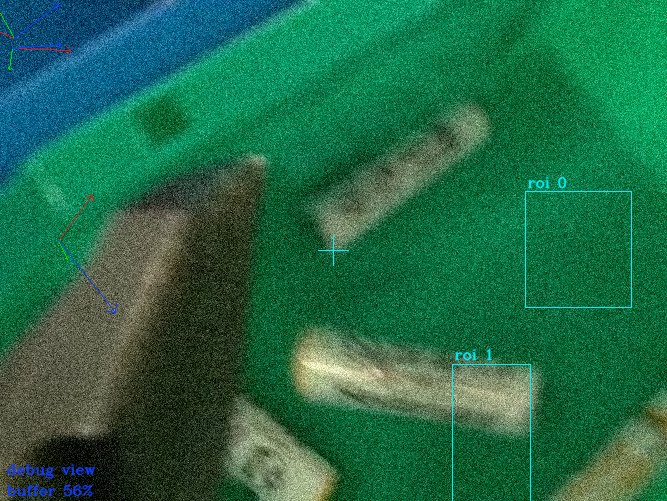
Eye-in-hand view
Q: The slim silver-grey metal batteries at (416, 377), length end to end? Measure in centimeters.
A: 5.7 cm.
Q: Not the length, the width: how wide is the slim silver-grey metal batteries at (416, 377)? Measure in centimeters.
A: 1.6 cm.
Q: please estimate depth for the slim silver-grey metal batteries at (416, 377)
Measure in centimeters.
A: 19.5 cm.
